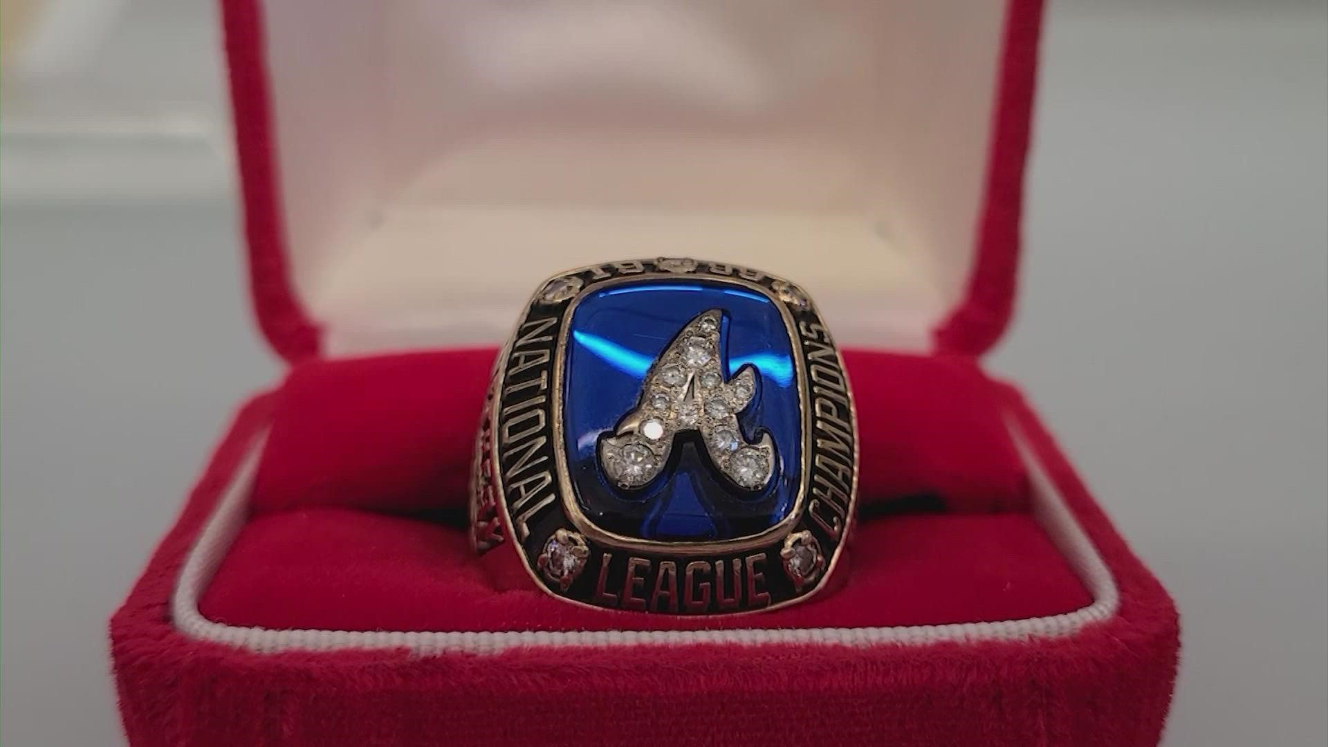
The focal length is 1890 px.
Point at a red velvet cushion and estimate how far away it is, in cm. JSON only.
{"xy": [458, 588], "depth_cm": 11.8}
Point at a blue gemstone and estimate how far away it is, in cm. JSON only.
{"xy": [616, 391], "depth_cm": 12.1}
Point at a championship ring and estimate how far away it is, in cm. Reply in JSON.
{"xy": [669, 440], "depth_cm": 11.9}
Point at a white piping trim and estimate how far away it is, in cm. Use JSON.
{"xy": [517, 638], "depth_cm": 11.1}
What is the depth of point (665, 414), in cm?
12.0
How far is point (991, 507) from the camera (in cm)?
13.4
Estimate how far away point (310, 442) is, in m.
0.135
